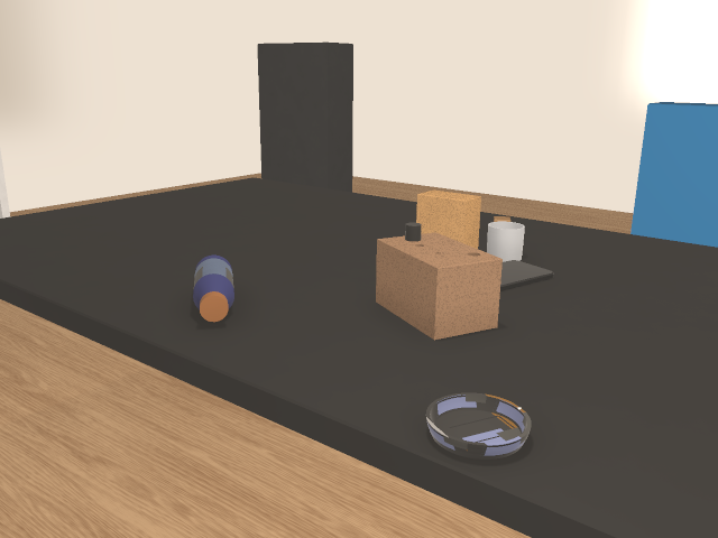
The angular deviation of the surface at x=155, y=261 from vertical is 90 deg.
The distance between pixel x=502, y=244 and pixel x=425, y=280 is 30.9 centimeters.
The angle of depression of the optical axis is 17 deg.
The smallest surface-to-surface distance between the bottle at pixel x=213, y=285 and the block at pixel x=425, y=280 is 16.7 centimeters.
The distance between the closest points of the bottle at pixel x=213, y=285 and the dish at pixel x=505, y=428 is 27.4 centimeters.
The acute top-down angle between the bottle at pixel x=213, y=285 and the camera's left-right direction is 78 deg.
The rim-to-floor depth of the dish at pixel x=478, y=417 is 1.2 centimeters.
